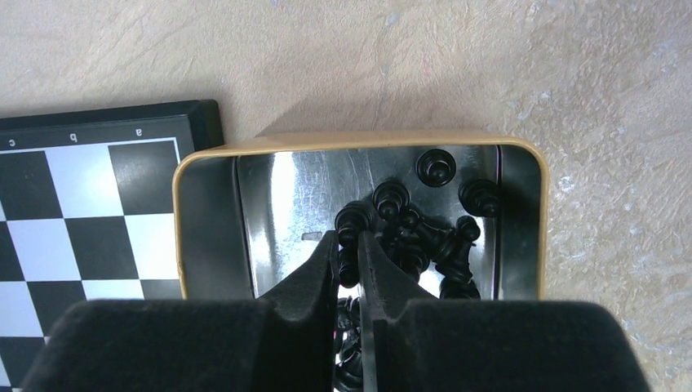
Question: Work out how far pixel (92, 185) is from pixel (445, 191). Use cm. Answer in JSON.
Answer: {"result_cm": 15.4}

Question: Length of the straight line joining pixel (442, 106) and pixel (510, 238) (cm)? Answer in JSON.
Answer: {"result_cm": 5.9}

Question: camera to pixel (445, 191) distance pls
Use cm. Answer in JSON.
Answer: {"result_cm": 14.8}

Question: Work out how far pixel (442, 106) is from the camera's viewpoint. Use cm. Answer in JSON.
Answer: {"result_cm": 14.4}

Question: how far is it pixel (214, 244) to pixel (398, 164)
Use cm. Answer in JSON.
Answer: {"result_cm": 8.1}

